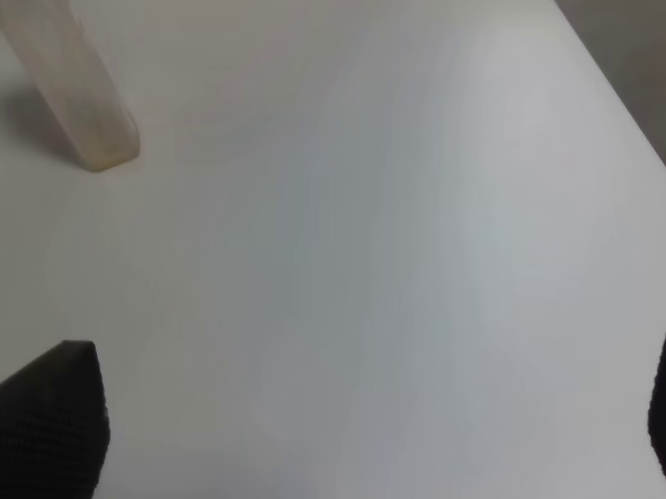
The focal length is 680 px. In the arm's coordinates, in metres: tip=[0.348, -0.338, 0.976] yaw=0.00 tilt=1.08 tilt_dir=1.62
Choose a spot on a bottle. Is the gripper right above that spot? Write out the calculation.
Bottle: at (71, 77)
Spot straight below the gripper: below the image
Error right in the image ≈ -0.197 m
Error up in the image ≈ 0.298 m
Image right, in the arm's axes = (cos(yaw), sin(yaw)) = (cos(0.00), sin(0.00)) = (1.000, 0.000)
Image up, in the arm's axes = (-sin(yaw), cos(yaw)) = (0.000, 1.000)
Move = error right × image right + error up × image up = -0.197 × (1.000, 0.000) + 0.298 × (0.000, 1.000) = (-0.197, 0.298) m
Target = tip + move = (0.348, -0.338) + (-0.197, 0.298) = (0.151, -0.040) m
Length of the move = √((-0.197)² + 0.298²) = 0.357 m
Lined up (within 0.02 m)? 0.357 ≥ 0.02, so no
